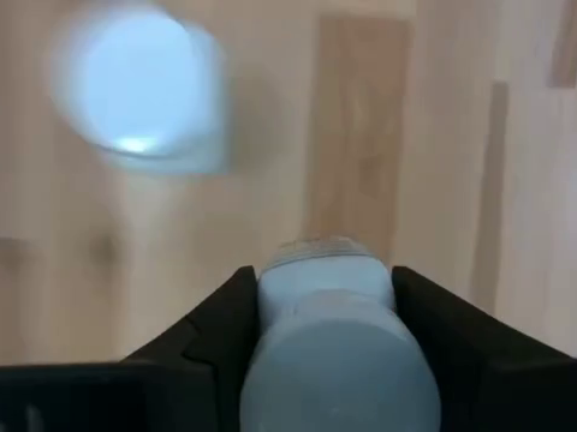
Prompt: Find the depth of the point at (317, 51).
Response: roughly 18.7cm

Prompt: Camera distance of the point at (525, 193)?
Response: roughly 20.2cm

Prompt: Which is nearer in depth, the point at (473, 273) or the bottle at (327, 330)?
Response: the bottle at (327, 330)

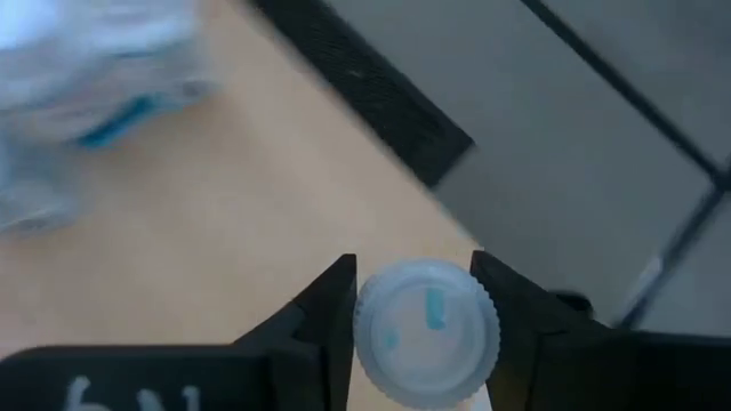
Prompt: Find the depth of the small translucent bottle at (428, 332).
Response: roughly 7.5cm

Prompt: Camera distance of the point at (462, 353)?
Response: roughly 7.5cm

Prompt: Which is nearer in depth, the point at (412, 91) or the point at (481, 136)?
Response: the point at (412, 91)

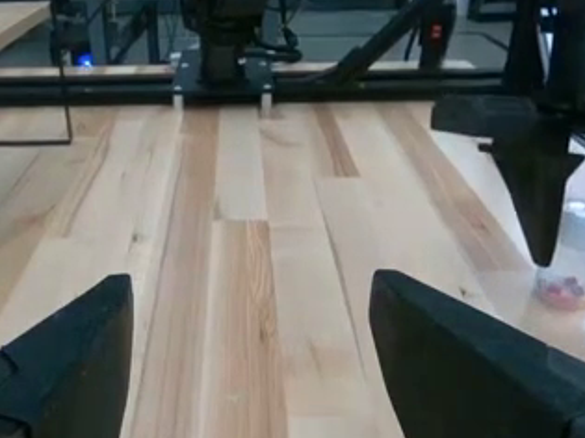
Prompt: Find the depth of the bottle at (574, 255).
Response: roughly 39.2cm

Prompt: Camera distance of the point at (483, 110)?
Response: roughly 33.7cm

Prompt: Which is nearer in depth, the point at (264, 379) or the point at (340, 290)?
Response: the point at (264, 379)

